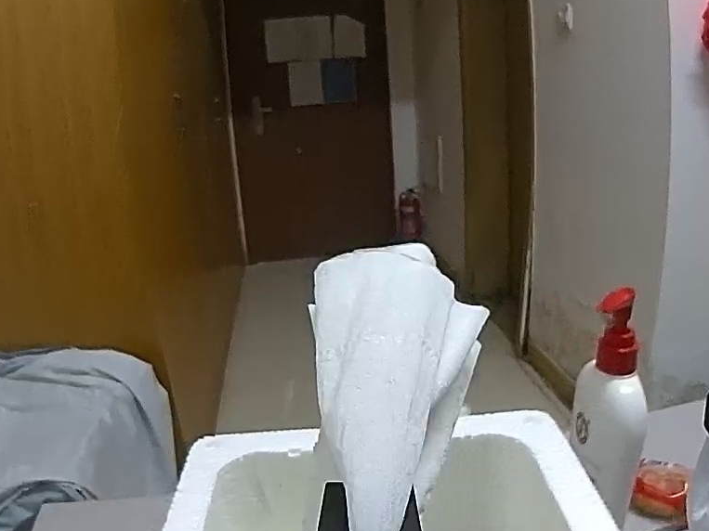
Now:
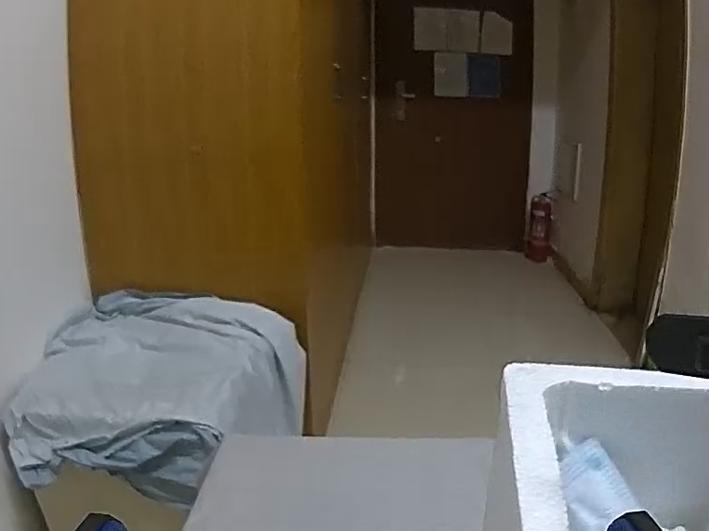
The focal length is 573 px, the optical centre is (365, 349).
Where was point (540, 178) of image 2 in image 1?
[405, 175]
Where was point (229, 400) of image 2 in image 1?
[87, 455]
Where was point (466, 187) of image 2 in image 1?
[332, 194]
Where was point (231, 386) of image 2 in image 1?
[88, 440]
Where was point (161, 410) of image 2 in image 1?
[24, 474]
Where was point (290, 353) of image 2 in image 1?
[150, 394]
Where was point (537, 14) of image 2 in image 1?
[388, 12]
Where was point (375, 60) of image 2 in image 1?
[229, 79]
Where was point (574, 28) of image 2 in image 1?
[425, 22]
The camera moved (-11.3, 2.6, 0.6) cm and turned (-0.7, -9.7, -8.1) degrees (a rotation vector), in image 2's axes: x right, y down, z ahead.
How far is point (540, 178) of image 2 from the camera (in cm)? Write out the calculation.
Same point in image 1: (405, 175)
Lens distortion: too large to triangulate
Depth by eye ≈ 356.3 cm
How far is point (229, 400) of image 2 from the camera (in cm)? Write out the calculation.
Same point in image 1: (87, 455)
Lens distortion: too large to triangulate
Depth by eye ≈ 104.3 cm
